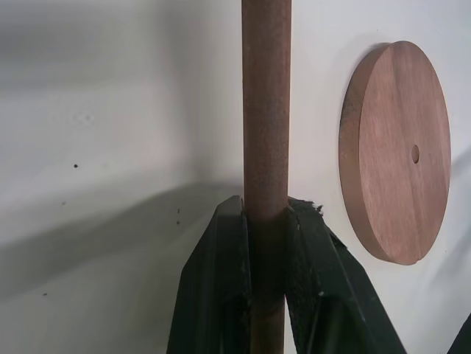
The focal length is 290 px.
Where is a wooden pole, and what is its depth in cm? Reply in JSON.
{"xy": [266, 18], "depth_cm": 6.9}
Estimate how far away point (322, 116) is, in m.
0.148
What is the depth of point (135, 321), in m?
0.092
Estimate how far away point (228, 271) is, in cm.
6.2
